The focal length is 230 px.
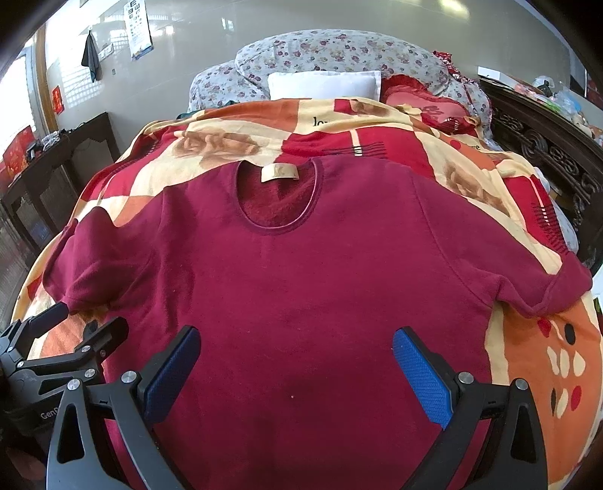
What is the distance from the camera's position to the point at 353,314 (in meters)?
0.170

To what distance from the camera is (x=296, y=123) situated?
45.2 centimetres

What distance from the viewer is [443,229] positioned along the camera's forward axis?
191mm

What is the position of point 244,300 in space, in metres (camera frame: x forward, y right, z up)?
(0.192, -0.045, -0.034)

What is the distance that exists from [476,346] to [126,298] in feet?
1.078

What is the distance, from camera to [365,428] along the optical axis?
0.112m

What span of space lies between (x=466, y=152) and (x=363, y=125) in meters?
0.268

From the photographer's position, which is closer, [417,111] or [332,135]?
[332,135]

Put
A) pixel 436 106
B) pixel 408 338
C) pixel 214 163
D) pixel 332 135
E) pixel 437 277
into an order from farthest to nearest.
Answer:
pixel 436 106 > pixel 332 135 > pixel 214 163 > pixel 437 277 > pixel 408 338

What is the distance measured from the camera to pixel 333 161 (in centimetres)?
24.8

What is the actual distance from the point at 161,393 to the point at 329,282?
5.95 inches

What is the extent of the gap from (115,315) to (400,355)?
0.256 meters

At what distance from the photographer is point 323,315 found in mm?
174

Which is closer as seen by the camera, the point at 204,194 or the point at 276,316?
the point at 276,316

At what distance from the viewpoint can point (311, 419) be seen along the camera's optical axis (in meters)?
0.123

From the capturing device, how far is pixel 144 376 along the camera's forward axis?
0.064 m

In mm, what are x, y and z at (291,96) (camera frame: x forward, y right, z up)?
(648, -18, 560)
